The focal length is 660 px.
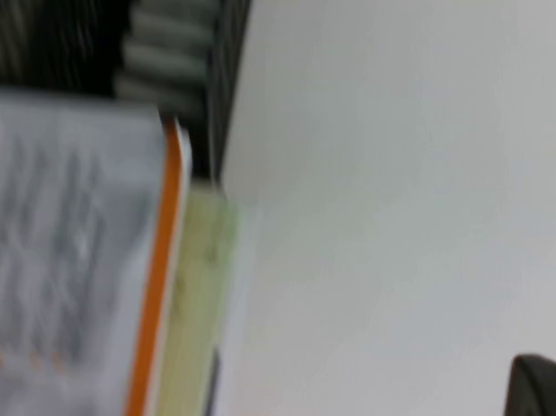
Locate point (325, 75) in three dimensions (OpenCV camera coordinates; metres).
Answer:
(0.031, -0.085, 0.431)

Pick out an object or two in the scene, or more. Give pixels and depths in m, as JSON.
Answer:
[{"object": "bare white table", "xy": [414, 167], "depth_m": 0.414}]

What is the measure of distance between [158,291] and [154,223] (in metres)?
0.028

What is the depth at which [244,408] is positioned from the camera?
13.72 inches

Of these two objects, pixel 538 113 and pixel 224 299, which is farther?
pixel 538 113

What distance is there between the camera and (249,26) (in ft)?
1.431

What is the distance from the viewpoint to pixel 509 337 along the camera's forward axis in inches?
14.87

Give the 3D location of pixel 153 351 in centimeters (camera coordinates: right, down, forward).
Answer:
(-4.6, 5.3, 24.4)

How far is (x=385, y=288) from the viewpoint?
38.2 cm

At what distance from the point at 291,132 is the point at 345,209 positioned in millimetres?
59

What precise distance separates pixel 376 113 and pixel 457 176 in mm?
65

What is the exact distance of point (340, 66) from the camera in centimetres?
43.4

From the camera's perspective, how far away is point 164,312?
25.2cm

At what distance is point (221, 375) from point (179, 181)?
0.099 metres

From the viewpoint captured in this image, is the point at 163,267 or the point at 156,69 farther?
the point at 156,69

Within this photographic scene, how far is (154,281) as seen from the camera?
0.254m

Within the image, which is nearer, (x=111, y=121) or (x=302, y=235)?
(x=111, y=121)

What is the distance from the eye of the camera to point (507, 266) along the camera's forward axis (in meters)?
0.395
